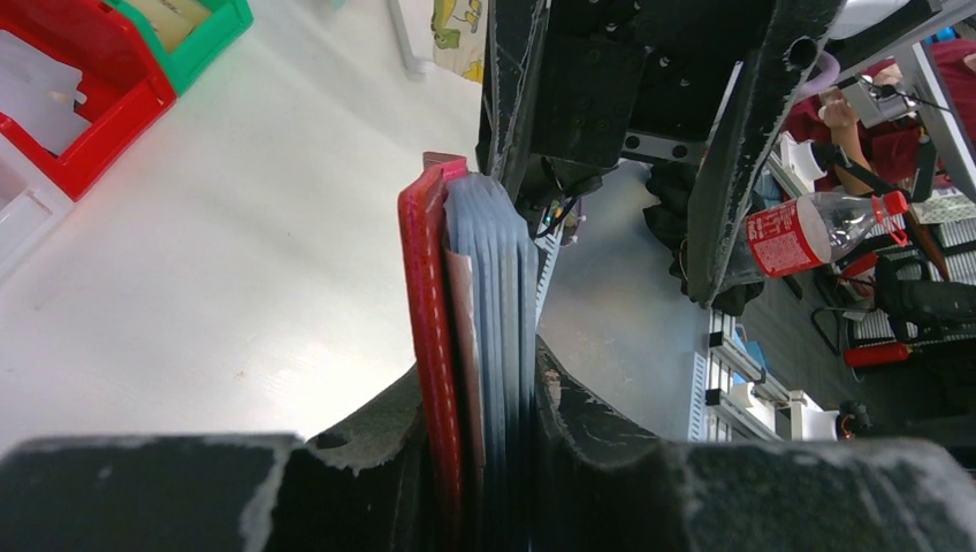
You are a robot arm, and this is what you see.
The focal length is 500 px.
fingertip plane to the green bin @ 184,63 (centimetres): 32.0
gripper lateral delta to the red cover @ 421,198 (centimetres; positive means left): +1.0
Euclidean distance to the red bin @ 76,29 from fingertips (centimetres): 42.3
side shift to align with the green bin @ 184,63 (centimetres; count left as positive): +25.5
